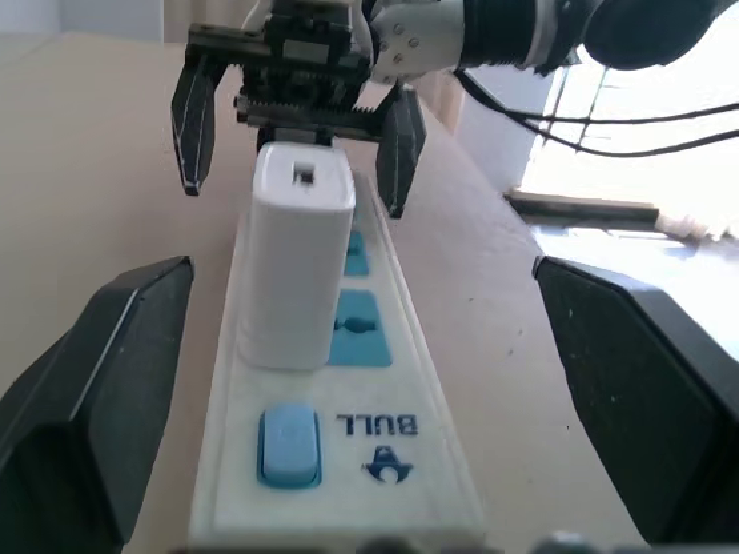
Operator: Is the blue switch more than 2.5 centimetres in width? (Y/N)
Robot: N
